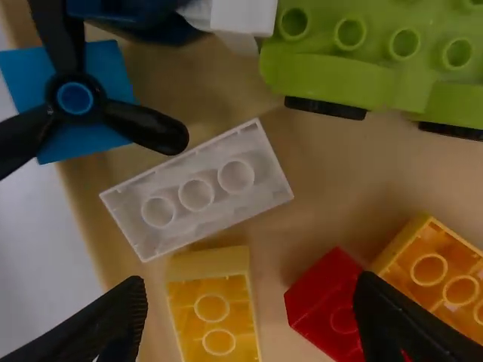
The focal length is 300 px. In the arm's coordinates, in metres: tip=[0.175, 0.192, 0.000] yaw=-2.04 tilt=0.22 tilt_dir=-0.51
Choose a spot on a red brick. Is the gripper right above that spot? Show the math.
Red brick: pixel (328, 298)
Where the gripper would land: (248, 257)
Gap right in the picture ≈ 0.030 m
Gap up in the picture ≈ -0.014 m
Picture right, in the arm's axes = (cos(yaw), sin(yaw)) = (cos(-2.04), sin(-2.04)) = (-0.452, -0.892)
Picture up, in the arm's axes = (-sin(yaw), cos(yaw)) = (0.892, -0.452)
Move = gap right * picture right + gap up * picture up = 0.030 * (-0.452, -0.892) + (-0.014) * (0.892, -0.452) = (-0.026, -0.020) m
Goal = tip + move = (0.175, 0.192) + (-0.026, -0.020) = (0.149, 0.172) m
Length of the move = sqrt((-0.026)^2 + (-0.020)^2) = 0.033 m
Lined up (within 0.02 m)? 0.033 >= 0.02, so no
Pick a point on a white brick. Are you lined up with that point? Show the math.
White brick: pixel (197, 188)
Where the gripper would land: (248, 257)
Gap right in the picture ≈ -0.020 m
Gap up in the picture ≈ 0.027 m
Picture right, in the arm's axes = (cos(yaw), sin(yaw)) = (cos(-2.04), sin(-2.04)) = (-0.452, -0.892)
Picture up, in the arm's axes = (-sin(yaw), cos(yaw)) = (0.892, -0.452)
Move = gap right * picture right + gap up * picture up = -0.020 * (-0.452, -0.892) + 0.027 * (0.892, -0.452) = (0.033, 0.006) m
Goal = tip + move = (0.175, 0.192) + (0.033, 0.006) = (0.208, 0.198) m
Length of the move = sqrt(0.033^2 + 0.006^2) = 0.034 m
Lined up (within 0.02 m)? 0.034 >= 0.02, so no
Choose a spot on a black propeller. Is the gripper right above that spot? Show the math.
Black propeller: pixel (75, 98)
Where the gripper would land: (248, 257)
Gap right in the picture ≈ -0.052 m
Gap up in the picture ≈ 0.061 m
Picture right, in the arm's axes = (cos(yaw), sin(yaw)) = (cos(-2.04), sin(-2.04)) = (-0.452, -0.892)
Picture up, in the arm's axes = (-sin(yaw), cos(yaw)) = (0.892, -0.452)
Move = gap right * picture right + gap up * picture up = -0.052 * (-0.452, -0.892) + 0.061 * (0.892, -0.452) = (0.078, 0.019) m
Goal = tip + move = (0.175, 0.192) + (0.078, 0.019) = (0.253, 0.211) m
Length of the move = sqrt(0.078^2 + 0.019^2) = 0.080 m
Lined up (within 0.02 m)? 0.080 >= 0.02, so no
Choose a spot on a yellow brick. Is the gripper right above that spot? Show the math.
Yellow brick: pixel (214, 314)
Where the gripper would land: (248, 257)
Gap right in the picture ≈ -0.014 m
Gap up in the picture ≈ -0.023 m
Picture right, in the arm's axes = (cos(yaw), sin(yaw)) = (cos(-2.04), sin(-2.04)) = (-0.452, -0.892)
Picture up, in the arm's axes = (-sin(yaw), cos(yaw)) = (0.892, -0.452)
Move = gap right * picture right + gap up * picture up = -0.014 * (-0.452, -0.892) + (-0.023) * (0.892, -0.452) = (-0.014, 0.023) m
Goal = tip + move = (0.175, 0.192) + (-0.014, 0.023) = (0.161, 0.215) m
Length of the move = sqrt((-0.014)^2 + 0.023^2) = 0.027 m
Lined up (within 0.02 m)? 0.027 >= 0.02, so no
